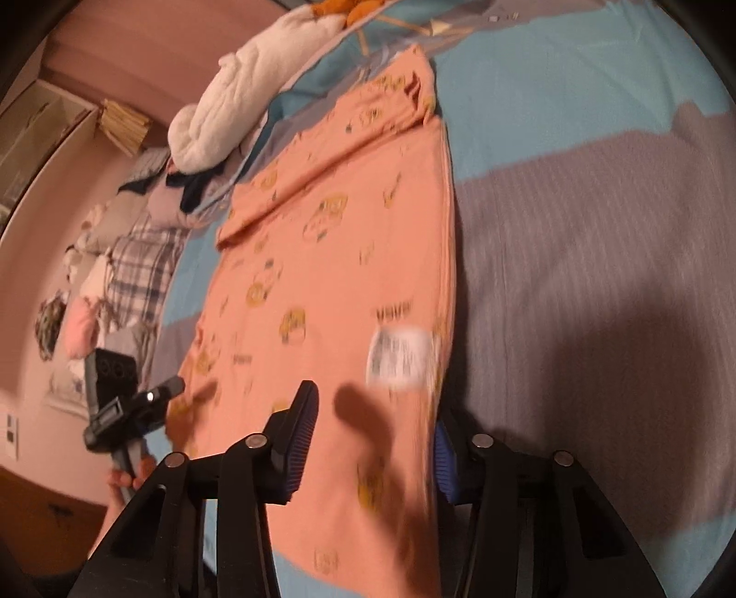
**Compare point (441, 180) with point (503, 385): which one is closer to the camera? Tell me briefly.**
That would be point (503, 385).

**What's the depth to point (344, 106), in millimeters? Tell me briefly.**
Somewhere near 258 mm.

**Between point (503, 385) and point (441, 180), what's the distance, in millimeters? Tell me briefly.**
It's about 100 mm.

**Can you tell if point (180, 412) is closer to the camera than point (409, 315)?**
No

**How far from point (409, 315) is point (238, 215), in millimeters? Tell me briefly.**
About 307 mm, straight-line.

**Does point (328, 301) lie farther from the camera than point (238, 215)?**
No

